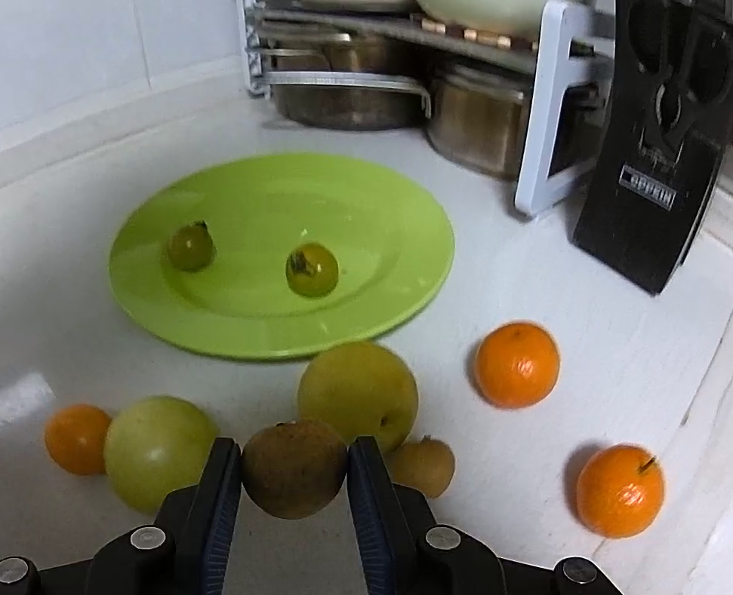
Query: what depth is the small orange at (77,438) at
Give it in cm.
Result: Around 15.7 centimetres.
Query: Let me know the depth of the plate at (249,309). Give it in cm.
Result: Around 25.2 centimetres.
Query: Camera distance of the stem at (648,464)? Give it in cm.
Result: Around 15.4 centimetres.
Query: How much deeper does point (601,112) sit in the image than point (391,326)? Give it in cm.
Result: Around 15.0 centimetres.
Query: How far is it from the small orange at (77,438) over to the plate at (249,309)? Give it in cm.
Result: Around 11.9 centimetres.
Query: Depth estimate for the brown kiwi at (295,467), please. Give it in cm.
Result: Around 10.7 centimetres.
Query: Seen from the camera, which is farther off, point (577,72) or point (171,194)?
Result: Point (171,194).
